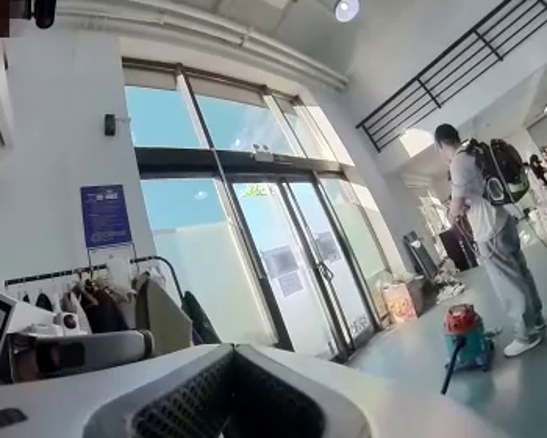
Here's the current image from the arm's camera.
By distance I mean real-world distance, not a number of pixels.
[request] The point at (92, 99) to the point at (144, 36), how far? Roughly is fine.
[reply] Somewhere around 1.8 meters.
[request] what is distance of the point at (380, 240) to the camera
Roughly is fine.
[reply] Estimated at 4.0 meters.
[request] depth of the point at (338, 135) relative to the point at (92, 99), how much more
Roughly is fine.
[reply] It's 2.7 meters farther away.
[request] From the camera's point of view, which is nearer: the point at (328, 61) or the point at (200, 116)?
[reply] The point at (200, 116) is closest.
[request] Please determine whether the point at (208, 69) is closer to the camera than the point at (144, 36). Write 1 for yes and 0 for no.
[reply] 0
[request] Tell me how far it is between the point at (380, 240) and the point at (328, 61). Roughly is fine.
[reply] Around 4.7 meters.
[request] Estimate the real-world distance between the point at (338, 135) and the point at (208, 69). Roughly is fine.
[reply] The distance is about 2.6 meters.
